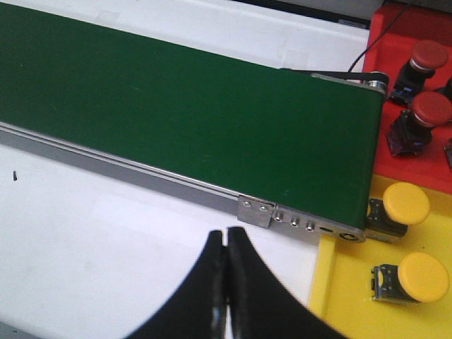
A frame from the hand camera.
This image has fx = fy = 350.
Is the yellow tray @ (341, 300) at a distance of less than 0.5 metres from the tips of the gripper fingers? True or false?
True.

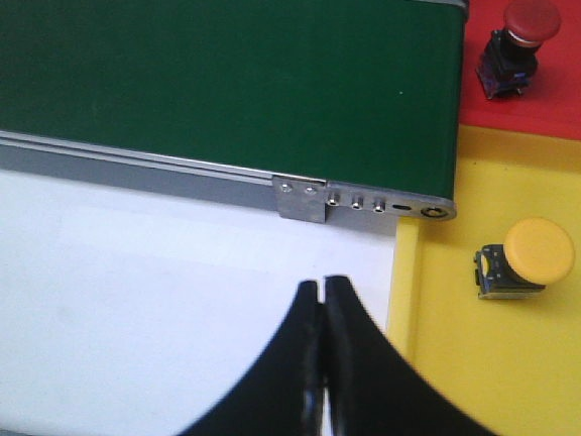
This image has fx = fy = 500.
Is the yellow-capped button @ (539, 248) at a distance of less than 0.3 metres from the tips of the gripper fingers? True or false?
True.

